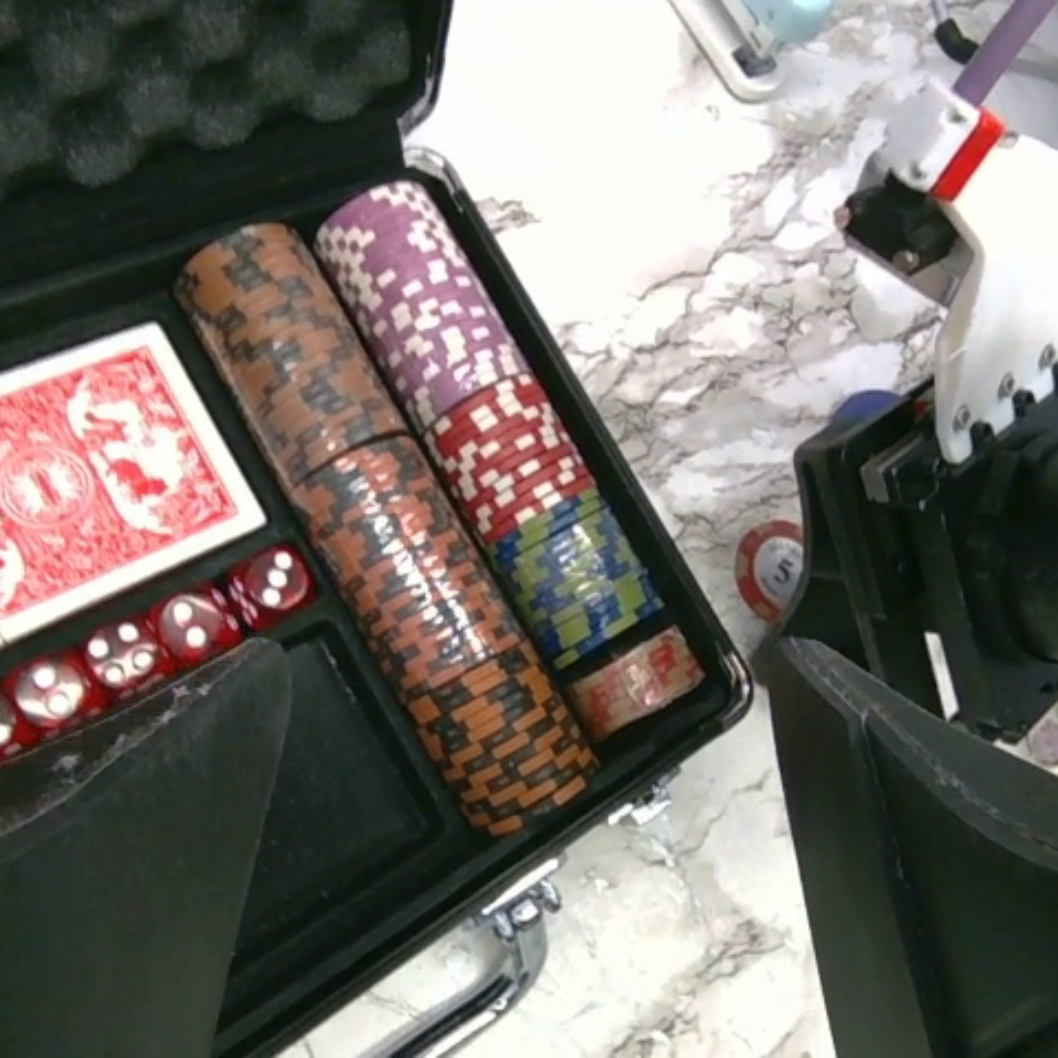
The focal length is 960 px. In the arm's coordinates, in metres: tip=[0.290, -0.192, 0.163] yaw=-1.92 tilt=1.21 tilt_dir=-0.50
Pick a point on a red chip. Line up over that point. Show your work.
Red chip: at (768, 567)
Where the gripper would land: (364, 745)
Offset right in the picture ≈ 0.142 m
Offset up in the picture ≈ 0.068 m
Picture right, in the arm's axes = (cos(yaw), sin(yaw)) = (cos(-1.92), sin(-1.92)) = (-0.342, -0.940)
Picture up, in the arm's axes = (-sin(yaw), cos(yaw)) = (0.940, -0.342)
Move = offset right * picture right + offset up * picture up = 0.142 * (-0.342, -0.940) + 0.068 * (0.940, -0.342) = (0.015, -0.157) m
New position = tip + move = (0.290, -0.192) + (0.015, -0.157) = (0.305, -0.349) m
Distance to move = sqrt(0.015^2 + (-0.157)^2) = 0.158 m
Already lined up (within 0.02 m)? 0.158 >= 0.02, so no
